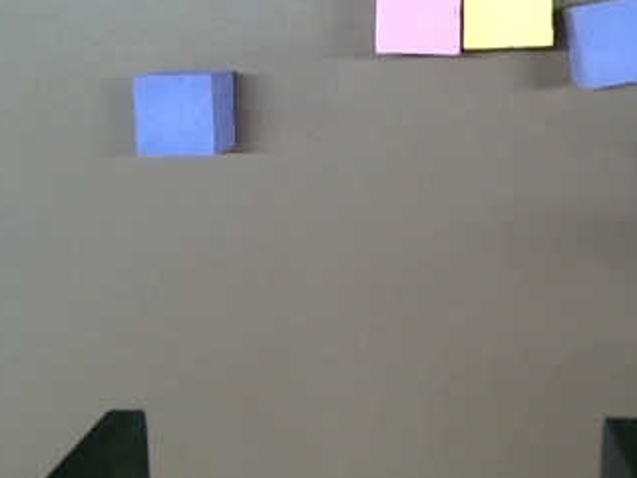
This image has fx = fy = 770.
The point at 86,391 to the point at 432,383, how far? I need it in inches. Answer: 11.8 in.
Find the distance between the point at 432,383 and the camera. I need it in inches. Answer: 26.2 in.
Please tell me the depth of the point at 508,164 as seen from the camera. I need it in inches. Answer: 23.8 in.
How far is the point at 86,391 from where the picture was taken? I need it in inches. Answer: 28.2 in.
